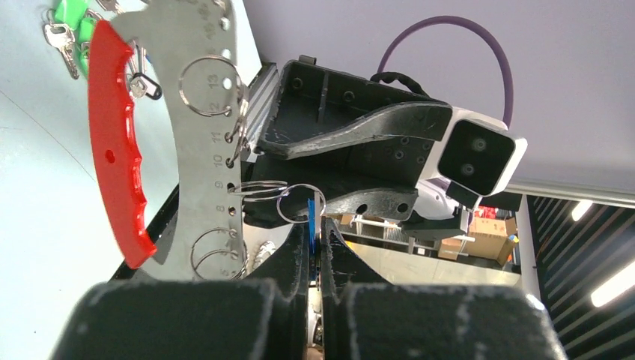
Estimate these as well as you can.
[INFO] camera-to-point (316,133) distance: 155 mm
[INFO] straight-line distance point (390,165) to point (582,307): 4266 mm
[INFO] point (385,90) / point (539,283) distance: 4810 mm
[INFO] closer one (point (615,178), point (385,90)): Point (385,90)
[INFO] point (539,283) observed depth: 3952 mm
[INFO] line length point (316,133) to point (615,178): 958 mm
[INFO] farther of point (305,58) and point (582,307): Point (582,307)
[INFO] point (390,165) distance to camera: 212 mm
